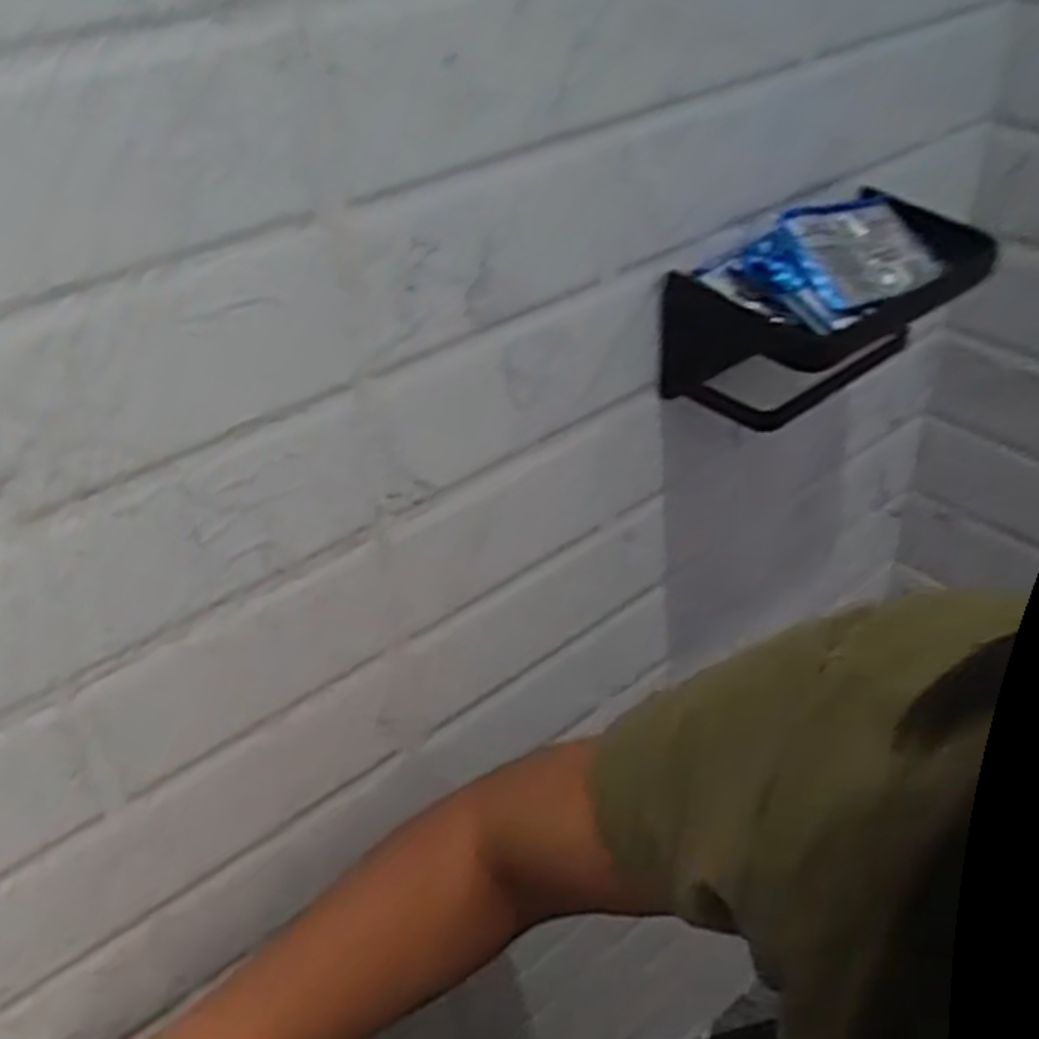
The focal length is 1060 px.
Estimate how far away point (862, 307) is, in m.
0.533
